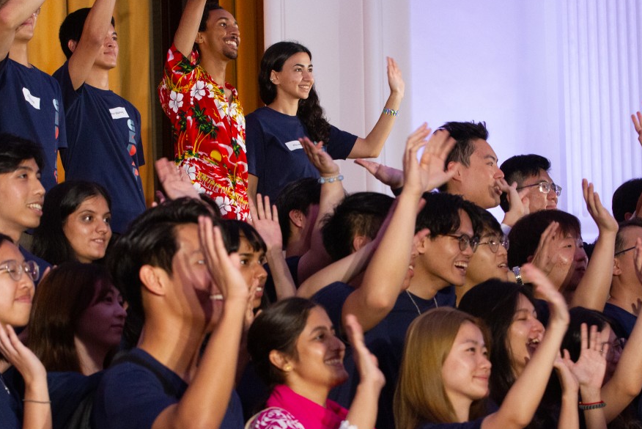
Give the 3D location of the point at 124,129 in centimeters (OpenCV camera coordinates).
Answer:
(-77, -33, 732)

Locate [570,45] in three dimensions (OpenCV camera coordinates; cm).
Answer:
(148, -100, 1108)

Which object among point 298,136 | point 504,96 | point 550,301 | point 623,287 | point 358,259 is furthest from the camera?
point 504,96

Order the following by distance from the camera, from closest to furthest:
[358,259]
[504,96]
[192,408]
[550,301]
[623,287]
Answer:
1. [192,408]
2. [550,301]
3. [358,259]
4. [623,287]
5. [504,96]

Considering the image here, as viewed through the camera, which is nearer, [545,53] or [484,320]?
[484,320]

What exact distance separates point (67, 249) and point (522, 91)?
505cm

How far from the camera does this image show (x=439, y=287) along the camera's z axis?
18.3 feet

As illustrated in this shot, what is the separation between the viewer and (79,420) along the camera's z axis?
3.58m

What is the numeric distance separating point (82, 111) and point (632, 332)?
8.78 feet

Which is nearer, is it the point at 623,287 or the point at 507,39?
the point at 623,287

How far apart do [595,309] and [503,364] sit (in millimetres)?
1197

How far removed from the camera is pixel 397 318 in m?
5.26

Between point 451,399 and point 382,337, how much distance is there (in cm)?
61

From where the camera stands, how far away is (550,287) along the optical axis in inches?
171

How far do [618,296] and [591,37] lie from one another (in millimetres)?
4637

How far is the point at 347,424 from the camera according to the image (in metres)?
3.89

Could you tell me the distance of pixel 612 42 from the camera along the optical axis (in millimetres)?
11273

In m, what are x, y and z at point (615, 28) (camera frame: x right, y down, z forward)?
(1.79, -1.13, 11.35)

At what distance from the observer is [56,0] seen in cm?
974

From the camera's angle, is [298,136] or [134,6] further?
[134,6]

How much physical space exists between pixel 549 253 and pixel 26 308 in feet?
8.76

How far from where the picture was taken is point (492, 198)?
7.48 metres

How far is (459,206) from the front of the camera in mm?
5778
